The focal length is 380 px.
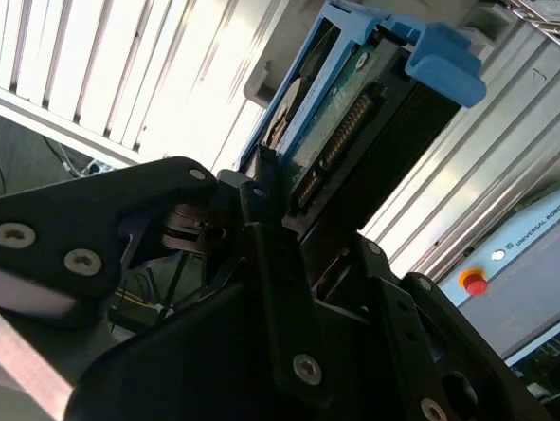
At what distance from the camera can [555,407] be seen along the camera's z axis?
1.920m

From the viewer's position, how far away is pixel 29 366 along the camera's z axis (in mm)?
61

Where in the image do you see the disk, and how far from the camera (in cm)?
(340,127), 11.3 cm

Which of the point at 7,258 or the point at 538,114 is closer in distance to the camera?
the point at 7,258

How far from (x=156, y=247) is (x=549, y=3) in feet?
1.239

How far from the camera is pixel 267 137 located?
19.4 cm

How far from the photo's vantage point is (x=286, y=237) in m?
0.098

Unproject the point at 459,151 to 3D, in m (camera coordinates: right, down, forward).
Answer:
(0.228, -0.076, 0.482)

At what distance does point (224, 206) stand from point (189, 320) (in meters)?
0.049

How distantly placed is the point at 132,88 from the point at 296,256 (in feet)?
1.421

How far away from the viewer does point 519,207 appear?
500 mm

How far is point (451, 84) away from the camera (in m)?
0.097

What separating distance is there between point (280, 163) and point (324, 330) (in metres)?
0.082

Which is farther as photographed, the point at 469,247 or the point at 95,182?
the point at 469,247

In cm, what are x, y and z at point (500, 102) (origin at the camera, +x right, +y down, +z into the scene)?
(26.3, -12.8, 44.9)

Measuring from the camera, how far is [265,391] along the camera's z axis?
6.1 centimetres

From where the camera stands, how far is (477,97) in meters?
0.098

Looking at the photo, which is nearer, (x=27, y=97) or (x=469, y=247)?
(x=27, y=97)
